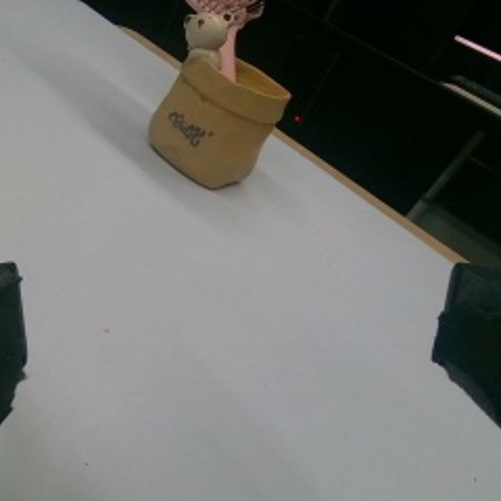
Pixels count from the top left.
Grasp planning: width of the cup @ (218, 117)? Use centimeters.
8 cm
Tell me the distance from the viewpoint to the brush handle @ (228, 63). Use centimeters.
32 cm
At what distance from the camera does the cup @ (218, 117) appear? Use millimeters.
303 mm
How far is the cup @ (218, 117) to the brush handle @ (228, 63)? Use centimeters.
5 cm
